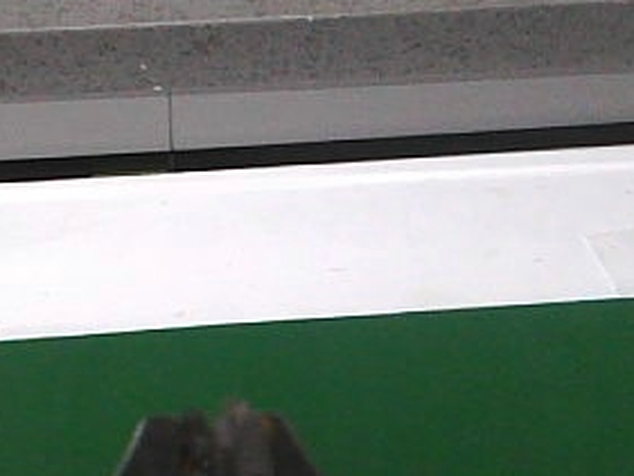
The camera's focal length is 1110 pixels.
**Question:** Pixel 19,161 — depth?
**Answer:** 61.0 cm

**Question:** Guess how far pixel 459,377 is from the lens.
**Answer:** 41.6 cm

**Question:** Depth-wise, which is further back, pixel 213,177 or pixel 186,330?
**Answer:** pixel 213,177

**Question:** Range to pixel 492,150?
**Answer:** 64.7 cm

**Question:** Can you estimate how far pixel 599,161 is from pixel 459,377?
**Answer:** 26.9 cm

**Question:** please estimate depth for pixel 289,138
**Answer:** 62.7 cm

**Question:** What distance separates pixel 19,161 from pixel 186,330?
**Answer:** 22.9 cm

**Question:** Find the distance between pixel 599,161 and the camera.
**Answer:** 64.4 cm

